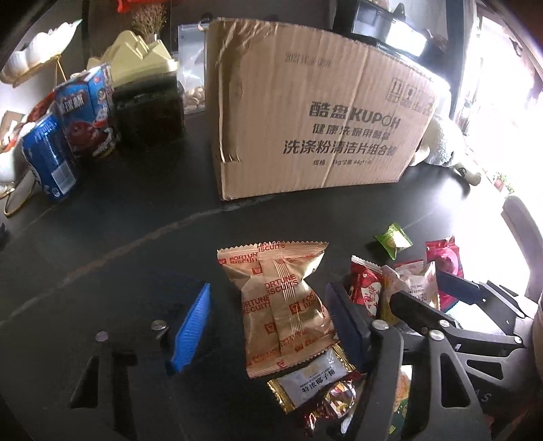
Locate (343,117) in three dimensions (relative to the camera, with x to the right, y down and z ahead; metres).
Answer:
(0.057, -0.087, 0.137)

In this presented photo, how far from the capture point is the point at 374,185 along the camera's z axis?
0.234m

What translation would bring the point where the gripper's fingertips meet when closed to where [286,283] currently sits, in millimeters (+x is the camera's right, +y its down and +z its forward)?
(10, -7, -22)

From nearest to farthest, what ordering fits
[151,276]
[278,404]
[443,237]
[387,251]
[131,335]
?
[131,335] → [278,404] → [151,276] → [387,251] → [443,237]

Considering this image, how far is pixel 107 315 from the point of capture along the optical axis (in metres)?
0.114

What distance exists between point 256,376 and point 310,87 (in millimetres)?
187

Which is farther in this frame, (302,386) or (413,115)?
(413,115)

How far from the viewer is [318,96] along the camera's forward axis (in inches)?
4.60

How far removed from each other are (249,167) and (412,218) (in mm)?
200

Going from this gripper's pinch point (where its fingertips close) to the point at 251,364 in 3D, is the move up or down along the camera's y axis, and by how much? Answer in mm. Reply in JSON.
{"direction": "down", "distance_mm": 47}

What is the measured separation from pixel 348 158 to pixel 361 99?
0.062 metres

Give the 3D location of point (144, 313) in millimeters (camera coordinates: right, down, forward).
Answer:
(-90, 60, 123)

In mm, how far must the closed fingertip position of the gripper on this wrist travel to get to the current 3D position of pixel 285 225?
67

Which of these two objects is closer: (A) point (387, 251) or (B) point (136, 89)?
(A) point (387, 251)

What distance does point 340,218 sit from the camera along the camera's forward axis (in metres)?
0.194

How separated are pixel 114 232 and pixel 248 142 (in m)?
0.147

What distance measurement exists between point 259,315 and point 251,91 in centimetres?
13.0

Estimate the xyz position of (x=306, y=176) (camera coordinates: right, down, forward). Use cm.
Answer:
(3.4, -4.9, 18.5)

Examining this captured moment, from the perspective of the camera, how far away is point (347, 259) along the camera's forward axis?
169 mm

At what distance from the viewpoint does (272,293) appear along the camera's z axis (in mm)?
107

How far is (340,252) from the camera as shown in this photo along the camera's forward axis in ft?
0.565

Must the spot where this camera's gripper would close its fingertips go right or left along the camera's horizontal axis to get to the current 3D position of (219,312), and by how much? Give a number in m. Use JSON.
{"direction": "left", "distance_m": 0.034}

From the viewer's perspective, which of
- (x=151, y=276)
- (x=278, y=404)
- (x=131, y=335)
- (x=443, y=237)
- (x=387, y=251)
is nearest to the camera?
(x=131, y=335)

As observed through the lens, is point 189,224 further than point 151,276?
Yes

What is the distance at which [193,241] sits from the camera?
6.41 inches

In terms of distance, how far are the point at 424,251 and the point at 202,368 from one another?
0.776 ft

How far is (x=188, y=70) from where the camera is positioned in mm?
293
